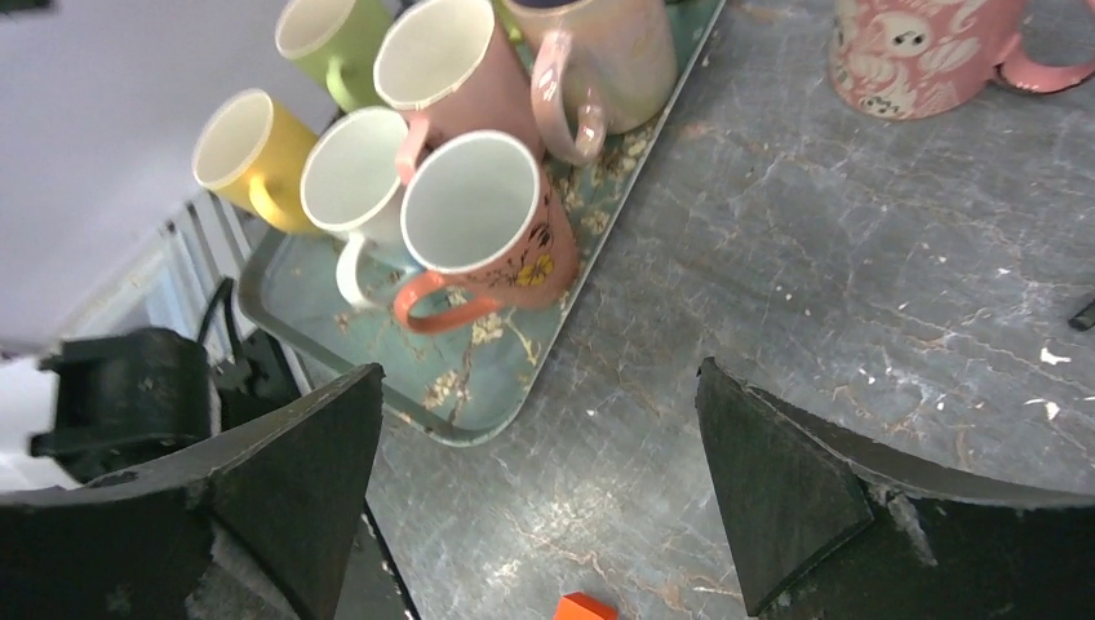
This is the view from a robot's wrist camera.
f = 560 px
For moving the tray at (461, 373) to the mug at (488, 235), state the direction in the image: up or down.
up

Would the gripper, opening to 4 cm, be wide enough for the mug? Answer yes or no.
no

